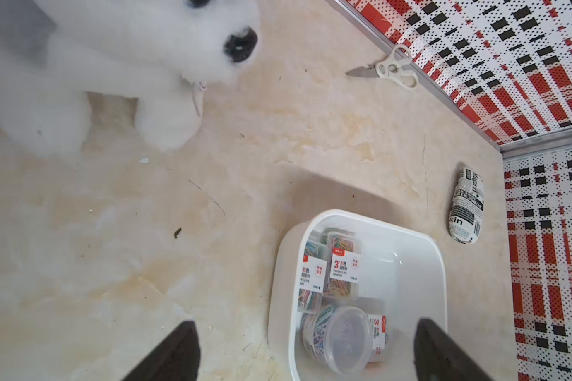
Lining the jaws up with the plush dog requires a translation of 3 inches left and 4 inches up.
